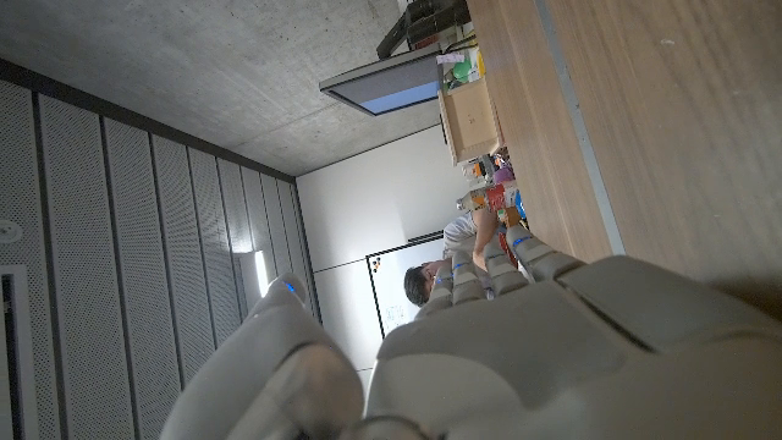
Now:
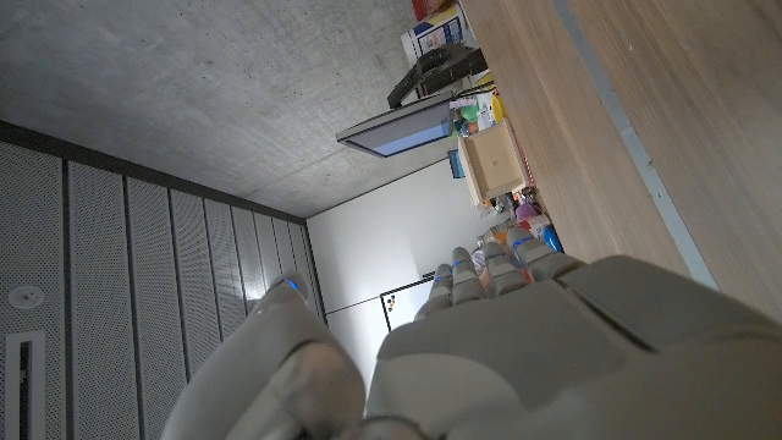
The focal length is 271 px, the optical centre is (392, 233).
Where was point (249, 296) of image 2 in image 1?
[236, 250]
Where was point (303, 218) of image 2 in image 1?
[292, 176]
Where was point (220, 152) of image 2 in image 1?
[203, 97]
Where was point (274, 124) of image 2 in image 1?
[259, 70]
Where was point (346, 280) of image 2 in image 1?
[334, 241]
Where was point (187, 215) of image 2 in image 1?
[170, 163]
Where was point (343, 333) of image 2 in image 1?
[329, 293]
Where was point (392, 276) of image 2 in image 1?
[379, 239]
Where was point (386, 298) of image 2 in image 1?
[372, 260]
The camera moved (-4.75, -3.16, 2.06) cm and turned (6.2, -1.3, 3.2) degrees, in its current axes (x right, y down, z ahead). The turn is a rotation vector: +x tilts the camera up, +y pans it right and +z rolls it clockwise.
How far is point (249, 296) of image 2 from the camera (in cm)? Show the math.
Match in image 1: (236, 250)
Lens distortion: small
With the camera's turn undone = (236, 250) rotated by (-6.2, 1.3, -3.2) degrees = (244, 288)
Disparity in y = 288 − 296 = -8 px, too small to triangulate
Depth by eye ≈ 179.4 cm
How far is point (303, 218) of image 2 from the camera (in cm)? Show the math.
Match in image 1: (292, 176)
Lens distortion: small
With the camera's turn undone = (292, 176) rotated by (-6.2, 1.3, -3.2) degrees = (298, 212)
Disparity in y = 212 − 218 = -6 px, too small to triangulate
Depth by eye ≈ 271.7 cm
